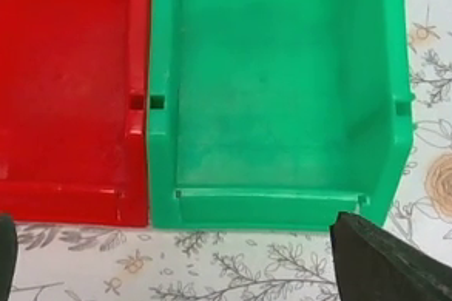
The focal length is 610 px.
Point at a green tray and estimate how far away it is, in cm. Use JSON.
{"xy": [278, 118], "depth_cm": 35.6}
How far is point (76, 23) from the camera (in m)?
0.369
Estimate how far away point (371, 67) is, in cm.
30.6
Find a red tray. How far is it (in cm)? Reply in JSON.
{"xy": [20, 102], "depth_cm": 36.3}
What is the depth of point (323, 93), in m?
0.357
